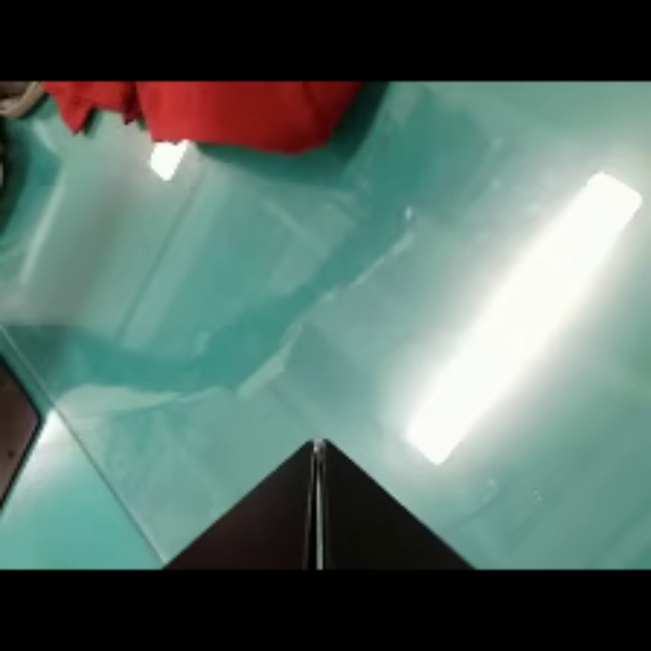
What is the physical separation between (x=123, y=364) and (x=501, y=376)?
307 mm

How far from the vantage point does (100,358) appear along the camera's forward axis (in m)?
0.556

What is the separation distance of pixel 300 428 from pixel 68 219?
30.5 centimetres

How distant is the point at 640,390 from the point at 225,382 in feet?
0.854

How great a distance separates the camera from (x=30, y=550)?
617 mm

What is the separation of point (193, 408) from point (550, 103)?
0.300m

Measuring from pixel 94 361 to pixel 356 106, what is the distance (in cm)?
29.9

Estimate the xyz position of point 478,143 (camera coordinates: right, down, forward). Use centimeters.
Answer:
(10.5, -11.8, 36.0)

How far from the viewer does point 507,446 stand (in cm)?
34.6

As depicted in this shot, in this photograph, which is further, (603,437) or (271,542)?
(603,437)

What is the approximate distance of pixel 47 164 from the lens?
60.6 cm

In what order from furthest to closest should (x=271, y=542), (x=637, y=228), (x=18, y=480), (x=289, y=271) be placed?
(x=18, y=480), (x=289, y=271), (x=637, y=228), (x=271, y=542)

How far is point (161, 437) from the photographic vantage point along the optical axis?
0.508 m

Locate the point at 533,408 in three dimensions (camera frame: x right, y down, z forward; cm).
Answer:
(12.7, 2.3, 33.8)

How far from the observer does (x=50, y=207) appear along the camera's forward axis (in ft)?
1.976

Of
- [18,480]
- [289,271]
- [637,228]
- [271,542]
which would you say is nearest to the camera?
[271,542]

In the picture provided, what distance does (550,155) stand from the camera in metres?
0.337

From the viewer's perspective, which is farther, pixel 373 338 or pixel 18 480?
pixel 18 480

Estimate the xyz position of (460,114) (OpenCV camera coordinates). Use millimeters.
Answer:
(98, -136, 366)

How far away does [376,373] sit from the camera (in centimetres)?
39.5

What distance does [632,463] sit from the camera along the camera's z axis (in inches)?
12.24

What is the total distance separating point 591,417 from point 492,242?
0.103 meters
